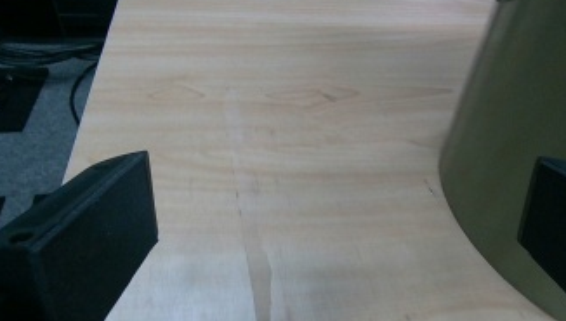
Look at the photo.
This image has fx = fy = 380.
farther one between the spot at x=537, y=280 and the spot at x=148, y=221: The spot at x=537, y=280.
farther one between the spot at x=172, y=63 and the spot at x=410, y=153: The spot at x=172, y=63.
farther one between the spot at x=530, y=301 and the spot at x=236, y=103: The spot at x=236, y=103.
camera-to-spot at x=433, y=264 distance: 6.3 inches.
Euclidean the spot at x=410, y=153–the spot at x=537, y=280: 3.5 inches.
